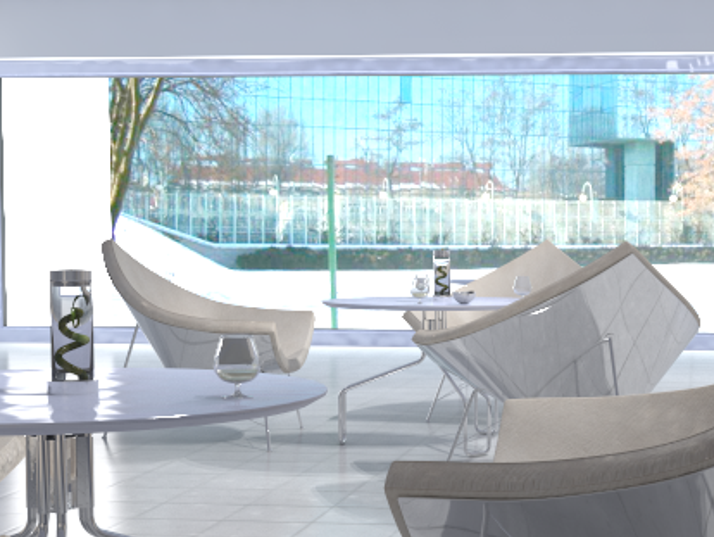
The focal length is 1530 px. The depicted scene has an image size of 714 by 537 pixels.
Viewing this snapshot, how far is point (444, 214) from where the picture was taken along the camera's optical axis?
12.3 meters

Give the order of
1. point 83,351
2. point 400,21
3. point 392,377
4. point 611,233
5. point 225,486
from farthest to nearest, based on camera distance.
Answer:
point 611,233
point 400,21
point 392,377
point 225,486
point 83,351

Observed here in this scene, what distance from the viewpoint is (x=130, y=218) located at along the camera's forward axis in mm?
12871

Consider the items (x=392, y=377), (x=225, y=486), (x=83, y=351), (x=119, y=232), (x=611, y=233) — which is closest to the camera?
(x=83, y=351)

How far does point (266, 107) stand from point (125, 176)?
1314mm

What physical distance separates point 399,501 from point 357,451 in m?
3.48

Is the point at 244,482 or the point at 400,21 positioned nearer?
the point at 244,482

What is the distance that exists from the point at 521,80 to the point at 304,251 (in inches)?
87.7

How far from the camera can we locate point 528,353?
458 cm

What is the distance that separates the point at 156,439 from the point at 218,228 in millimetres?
6882

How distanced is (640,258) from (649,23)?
238 inches

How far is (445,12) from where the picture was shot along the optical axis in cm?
1047

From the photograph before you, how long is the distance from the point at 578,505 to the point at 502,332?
260 centimetres

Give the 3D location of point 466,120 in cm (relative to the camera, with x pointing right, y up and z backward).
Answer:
(88, 118, -1224)

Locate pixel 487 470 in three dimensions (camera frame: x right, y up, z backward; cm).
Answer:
(17, -26, -199)

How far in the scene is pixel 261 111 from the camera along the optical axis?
12.6 m

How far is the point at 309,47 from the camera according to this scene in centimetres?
1068

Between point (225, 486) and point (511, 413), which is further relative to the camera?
point (225, 486)

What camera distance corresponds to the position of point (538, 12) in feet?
33.9

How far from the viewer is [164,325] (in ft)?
18.0

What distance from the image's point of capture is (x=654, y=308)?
180 inches

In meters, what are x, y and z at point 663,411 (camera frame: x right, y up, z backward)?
(0.55, -0.26, -2.73)
